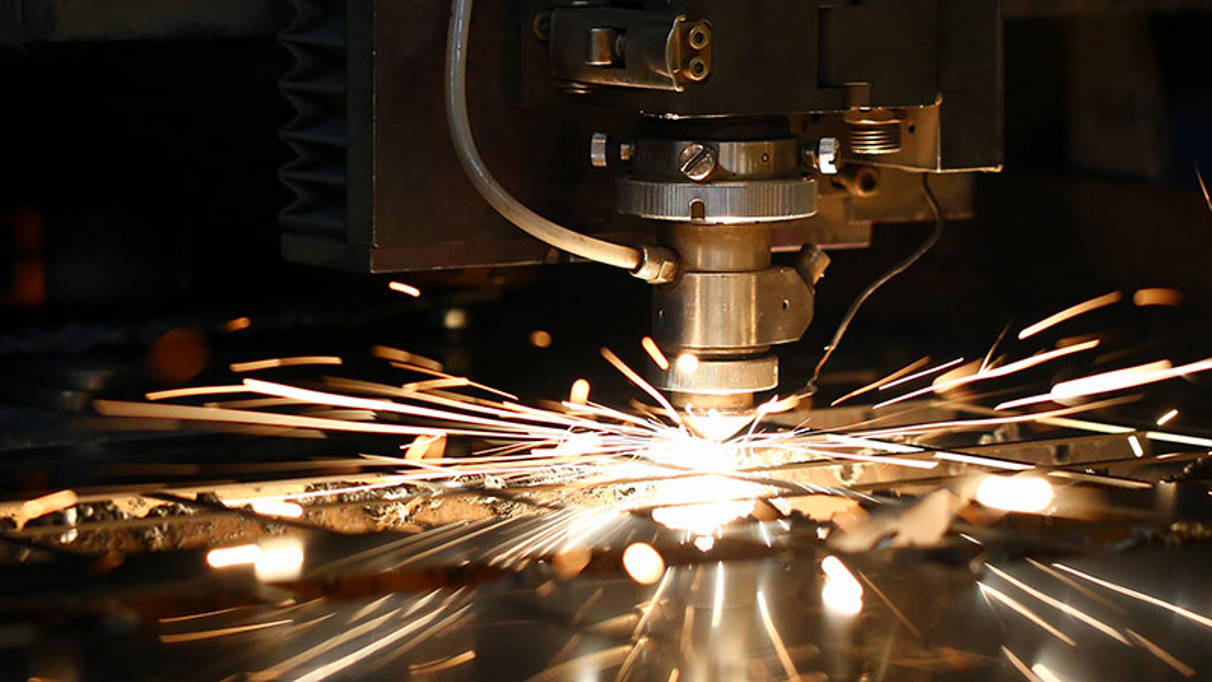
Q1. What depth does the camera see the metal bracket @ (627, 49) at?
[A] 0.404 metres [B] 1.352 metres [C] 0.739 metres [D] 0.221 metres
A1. [C] 0.739 metres

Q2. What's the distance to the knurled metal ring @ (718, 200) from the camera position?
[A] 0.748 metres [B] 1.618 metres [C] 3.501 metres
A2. [A] 0.748 metres

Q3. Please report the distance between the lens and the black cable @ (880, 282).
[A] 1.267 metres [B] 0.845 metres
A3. [B] 0.845 metres

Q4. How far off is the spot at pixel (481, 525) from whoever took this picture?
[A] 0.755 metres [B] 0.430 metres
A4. [A] 0.755 metres

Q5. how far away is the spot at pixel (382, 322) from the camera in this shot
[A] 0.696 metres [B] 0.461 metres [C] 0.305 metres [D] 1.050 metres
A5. [D] 1.050 metres

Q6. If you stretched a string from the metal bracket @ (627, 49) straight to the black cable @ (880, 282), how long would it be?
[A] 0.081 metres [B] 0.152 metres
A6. [B] 0.152 metres

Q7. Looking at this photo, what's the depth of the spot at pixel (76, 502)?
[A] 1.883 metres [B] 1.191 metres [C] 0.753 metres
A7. [C] 0.753 metres

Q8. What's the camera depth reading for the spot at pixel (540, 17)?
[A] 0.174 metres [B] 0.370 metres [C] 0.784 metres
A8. [C] 0.784 metres

